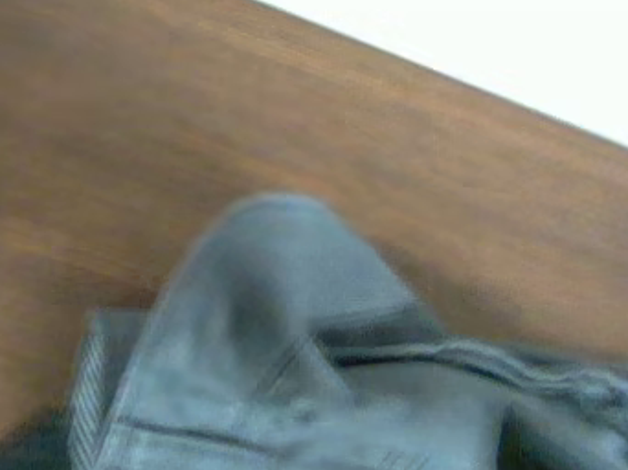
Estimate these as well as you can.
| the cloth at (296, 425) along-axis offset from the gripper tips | 0.080 meters. |
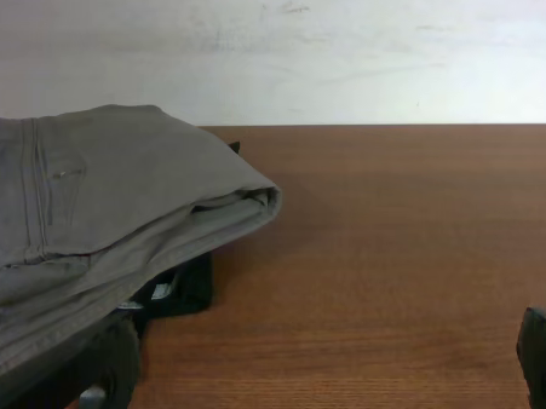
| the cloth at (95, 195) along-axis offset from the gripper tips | 0.201 meters. |
